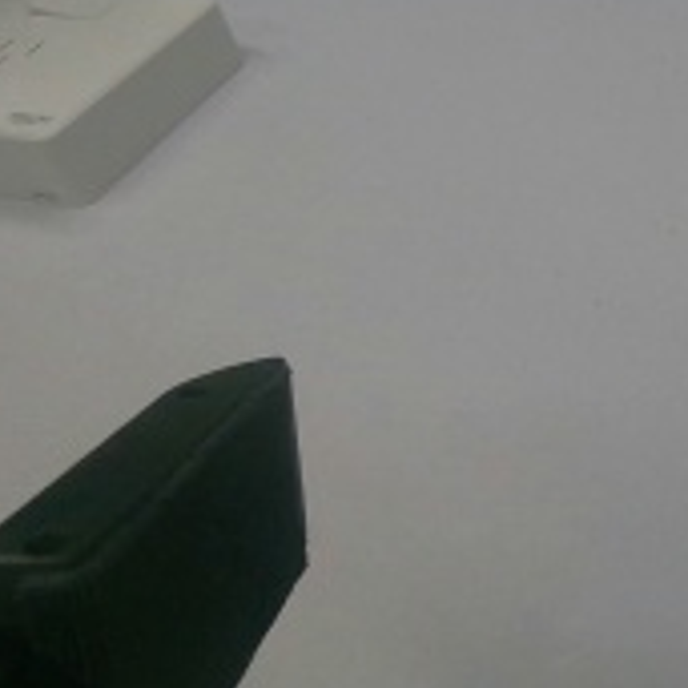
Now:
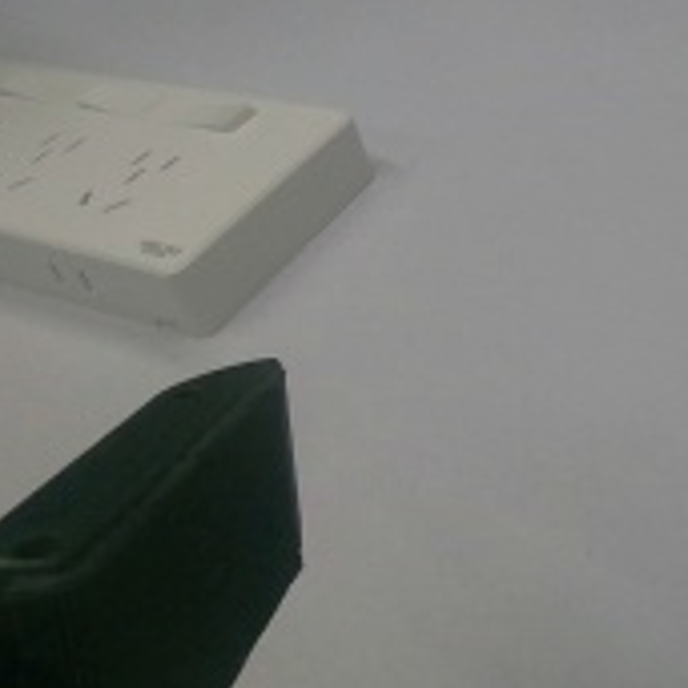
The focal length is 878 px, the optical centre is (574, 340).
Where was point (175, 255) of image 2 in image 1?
[47, 122]
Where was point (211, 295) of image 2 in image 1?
[85, 164]
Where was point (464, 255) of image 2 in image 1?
[334, 121]
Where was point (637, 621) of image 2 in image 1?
[495, 393]
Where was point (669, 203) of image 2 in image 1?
[527, 66]
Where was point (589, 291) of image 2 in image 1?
[452, 142]
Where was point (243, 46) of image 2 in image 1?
out of view
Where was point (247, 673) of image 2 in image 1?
hidden
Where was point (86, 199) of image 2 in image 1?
out of view
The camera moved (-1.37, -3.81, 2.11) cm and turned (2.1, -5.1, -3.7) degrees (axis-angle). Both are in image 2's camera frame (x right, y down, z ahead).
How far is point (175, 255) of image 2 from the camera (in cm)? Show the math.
Same point in image 1: (47, 122)
Lens distortion: small
Corrected for the turn = (47, 122) rotated by (-2.1, 5.1, 3.7) degrees = (165, 136)
Shift in y = 136 - 255 = -119 px
Pixels from centre = 136 - 340 = -204 px
Depth = (focal length * move down - pixels from centre * move ahead) / shift = (878 * (-3.81) - (-204) * 2.11) / (-119) = (-3345.18 - (-430.44)) / (-119) = -2914.74 / (-119) = 24.5 cm
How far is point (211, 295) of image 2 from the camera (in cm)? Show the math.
Same point in image 1: (85, 164)
Lens distortion: small
Corrected for the turn = (85, 164) rotated by (-2.1, 5.1, 3.7) degrees = (196, 177)
Shift in y = 177 - 295 = -118 px
Pixels from centre = 177 - 340 = -163 px
Depth = (focal length * move down - pixels from centre * move ahead) / shift = (878 * (-3.81) - (-163) * 2.11) / (-118) = (-3345.18 - (-343.93)) / (-118) = -3001.25 / (-118) = 25.4 cm
